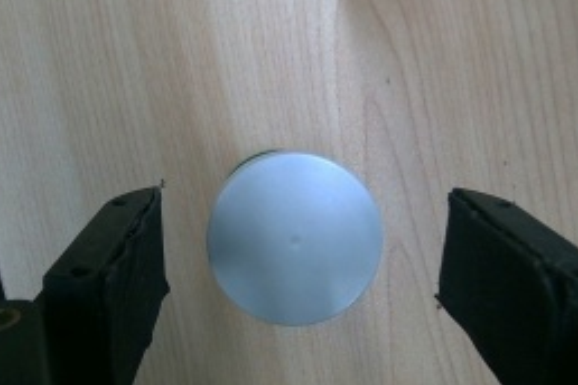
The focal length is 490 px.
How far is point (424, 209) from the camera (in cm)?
16.6
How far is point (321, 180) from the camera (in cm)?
10.7
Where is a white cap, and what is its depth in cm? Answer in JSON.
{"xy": [296, 233], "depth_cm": 10.9}
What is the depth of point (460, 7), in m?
0.160
